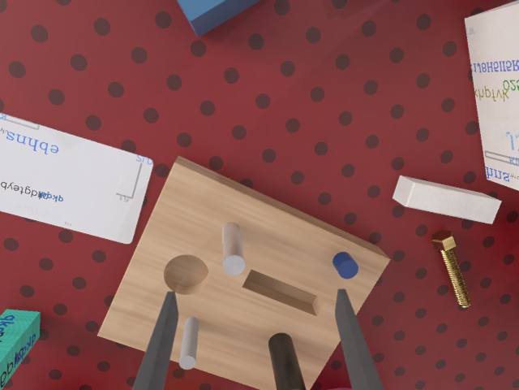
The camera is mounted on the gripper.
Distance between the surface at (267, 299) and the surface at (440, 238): 5 inches
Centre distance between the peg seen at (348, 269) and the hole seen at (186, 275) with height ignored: 4 inches
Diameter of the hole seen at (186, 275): 1 inch
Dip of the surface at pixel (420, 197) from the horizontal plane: 0 deg
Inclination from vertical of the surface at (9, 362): 0 deg
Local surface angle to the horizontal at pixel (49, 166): 0 deg
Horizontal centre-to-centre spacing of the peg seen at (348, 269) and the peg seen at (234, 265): 3 inches
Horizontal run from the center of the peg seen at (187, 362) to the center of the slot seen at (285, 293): 2 inches
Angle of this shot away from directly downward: 17 deg
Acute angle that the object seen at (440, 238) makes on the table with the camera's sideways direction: 65 deg
